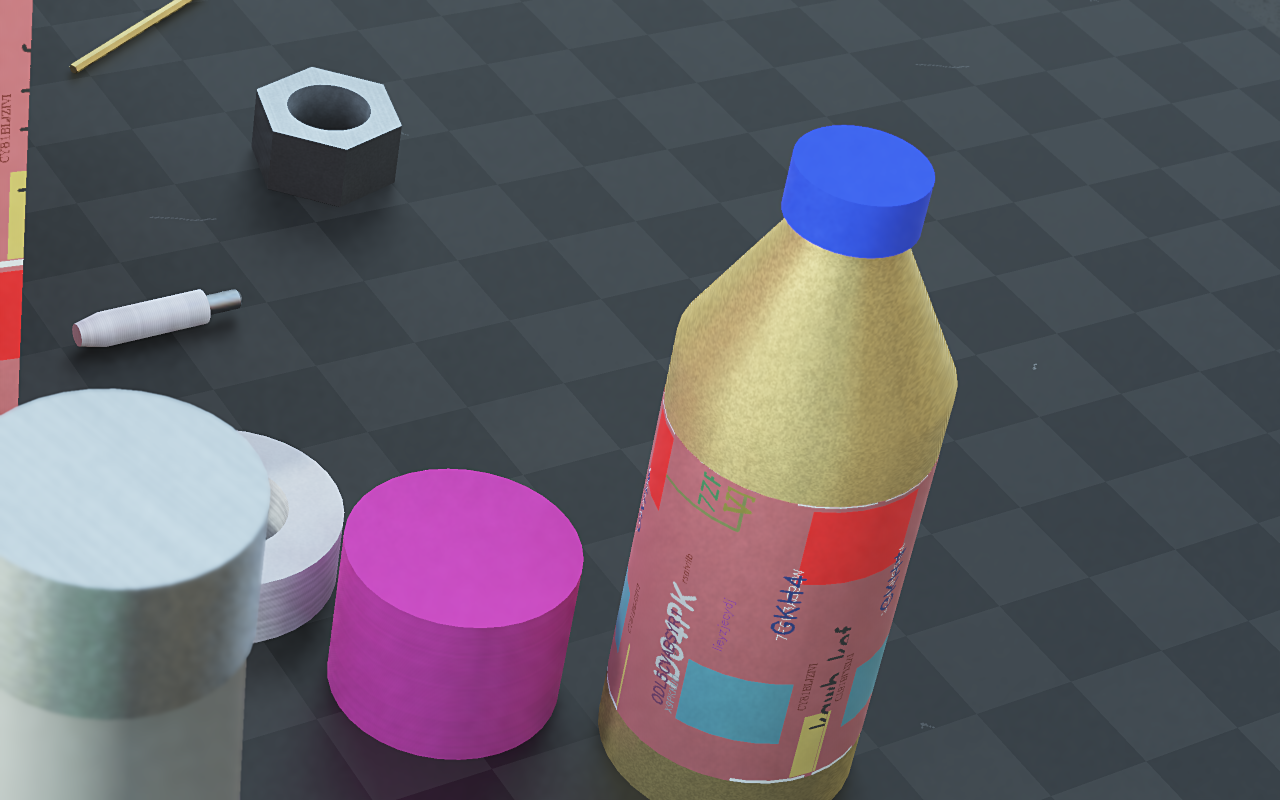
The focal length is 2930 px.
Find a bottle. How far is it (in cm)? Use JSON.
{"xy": [784, 491], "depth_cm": 62.2}
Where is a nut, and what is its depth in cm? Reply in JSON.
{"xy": [325, 136], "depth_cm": 84.8}
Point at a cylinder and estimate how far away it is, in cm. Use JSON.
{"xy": [453, 613], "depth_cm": 66.4}
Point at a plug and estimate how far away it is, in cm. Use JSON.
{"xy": [152, 317], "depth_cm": 78.9}
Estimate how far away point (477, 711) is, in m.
0.68
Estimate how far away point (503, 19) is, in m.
0.96
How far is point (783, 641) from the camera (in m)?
0.65
